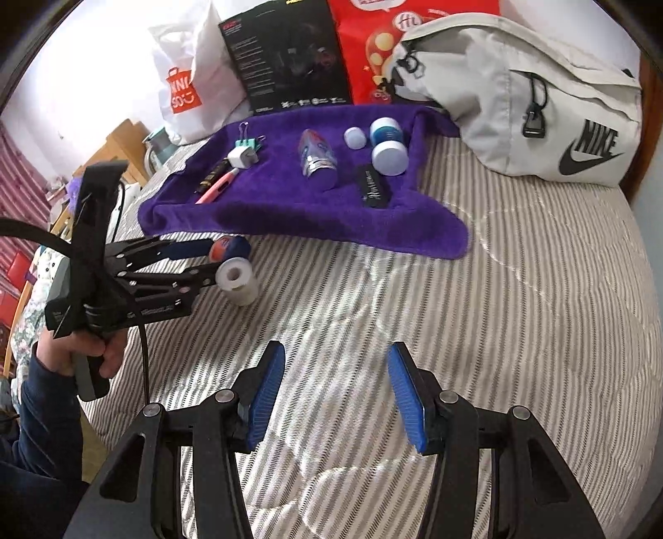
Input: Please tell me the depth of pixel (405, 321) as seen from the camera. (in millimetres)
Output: Approx. 173 millimetres.
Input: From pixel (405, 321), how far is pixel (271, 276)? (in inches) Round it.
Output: Approx. 5 inches.
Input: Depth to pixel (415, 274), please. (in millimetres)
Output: Approx. 189 millimetres.
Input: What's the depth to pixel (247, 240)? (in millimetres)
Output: Approx. 245 millimetres.
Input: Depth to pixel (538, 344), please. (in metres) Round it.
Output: Approx. 0.14 metres.
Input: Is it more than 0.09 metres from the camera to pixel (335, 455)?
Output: Yep.
